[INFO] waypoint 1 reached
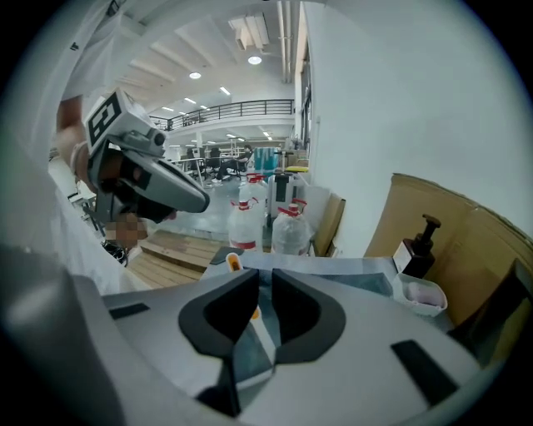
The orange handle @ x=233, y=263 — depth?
236 millimetres
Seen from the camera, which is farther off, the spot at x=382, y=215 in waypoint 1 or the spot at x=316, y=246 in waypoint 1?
the spot at x=316, y=246 in waypoint 1
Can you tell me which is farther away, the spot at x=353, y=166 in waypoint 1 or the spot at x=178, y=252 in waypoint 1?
the spot at x=178, y=252 in waypoint 1
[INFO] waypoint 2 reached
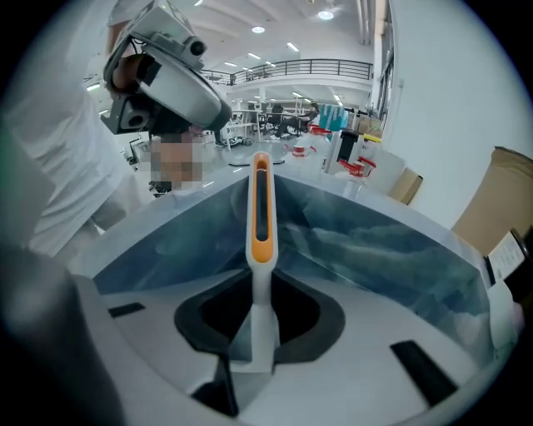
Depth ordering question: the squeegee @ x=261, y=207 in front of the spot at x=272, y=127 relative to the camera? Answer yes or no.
yes
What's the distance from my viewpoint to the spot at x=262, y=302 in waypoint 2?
99 millimetres
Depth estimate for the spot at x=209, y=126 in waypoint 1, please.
5245 millimetres
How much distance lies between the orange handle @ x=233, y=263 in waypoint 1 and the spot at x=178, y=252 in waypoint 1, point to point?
1195 millimetres
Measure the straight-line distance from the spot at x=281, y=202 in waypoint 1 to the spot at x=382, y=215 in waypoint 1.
864 millimetres
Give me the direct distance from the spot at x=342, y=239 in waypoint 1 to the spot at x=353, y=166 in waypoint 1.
451 millimetres
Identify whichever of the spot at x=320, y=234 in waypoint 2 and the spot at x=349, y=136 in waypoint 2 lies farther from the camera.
the spot at x=349, y=136 in waypoint 2
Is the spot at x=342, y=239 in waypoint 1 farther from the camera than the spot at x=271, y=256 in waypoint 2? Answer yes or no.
yes
